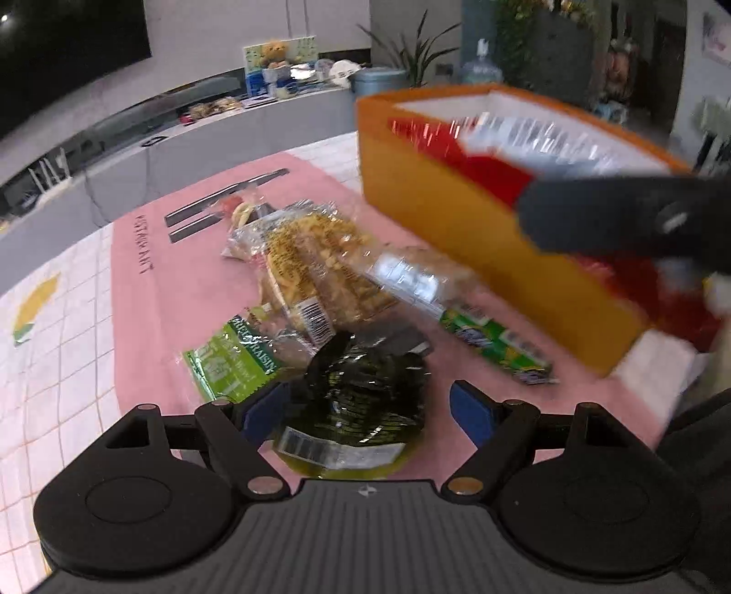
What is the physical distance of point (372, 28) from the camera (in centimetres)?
143.7

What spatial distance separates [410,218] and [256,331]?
0.535 feet

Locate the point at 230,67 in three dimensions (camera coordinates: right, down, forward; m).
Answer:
(-0.649, -1.121, 1.229)

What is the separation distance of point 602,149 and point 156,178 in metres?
1.47

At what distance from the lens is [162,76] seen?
106.5 cm

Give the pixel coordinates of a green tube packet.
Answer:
[497, 342]

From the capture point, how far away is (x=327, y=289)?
208 millimetres

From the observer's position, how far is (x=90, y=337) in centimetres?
23.6

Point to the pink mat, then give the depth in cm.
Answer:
(150,292), 27.0 cm

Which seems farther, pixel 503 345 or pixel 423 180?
pixel 423 180

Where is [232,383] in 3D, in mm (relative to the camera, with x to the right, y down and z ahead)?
(-74, 42, 174)

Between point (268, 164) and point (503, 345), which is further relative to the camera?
point (268, 164)

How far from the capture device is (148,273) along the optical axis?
0.29m

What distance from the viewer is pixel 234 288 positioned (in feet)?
0.87

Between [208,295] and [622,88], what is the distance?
535.9cm

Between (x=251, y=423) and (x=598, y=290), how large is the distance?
18.5 centimetres

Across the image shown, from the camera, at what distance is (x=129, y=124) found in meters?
1.12

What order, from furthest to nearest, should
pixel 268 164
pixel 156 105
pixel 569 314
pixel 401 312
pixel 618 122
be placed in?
pixel 618 122
pixel 156 105
pixel 268 164
pixel 401 312
pixel 569 314

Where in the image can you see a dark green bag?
[361, 403]

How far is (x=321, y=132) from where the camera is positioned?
1.45 meters

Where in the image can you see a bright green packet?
[233,360]
